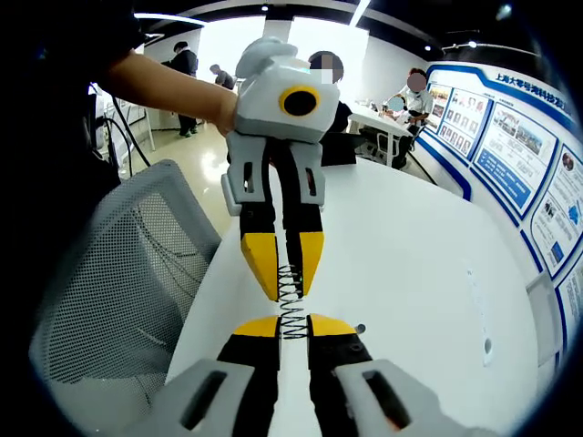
Query: Tell me how far into the scene the surface at column 211, row 258 sits, measured from the camera. Measure in cm.
Result: Roughly 31.0 cm.
Query: Depth of the surface at column 370, row 317 from the viewer in cm?
Result: Depth: 25.1 cm.
Query: I'm trying to figure out if the surface at column 281, row 118 or the surface at column 178, row 151 is closer to the camera. Which?
Result: That would be the surface at column 281, row 118.
Query: Are the camera and the surface at column 363, row 72 separated by more than 600 cm?
Result: Nope
Query: Calculate the distance from the surface at column 178, row 151 to the surface at column 374, row 223. Measure in cm.
Result: It's about 267.2 cm.
Query: I need the actual distance from the surface at column 363, row 72 to the surface at column 211, row 258, not the on-screen one. Measure in cm.
Result: 450.6 cm or so.
Query: The surface at column 266, row 73 or the surface at column 374, row 223: which one is nearer the camera?
Result: That would be the surface at column 266, row 73.
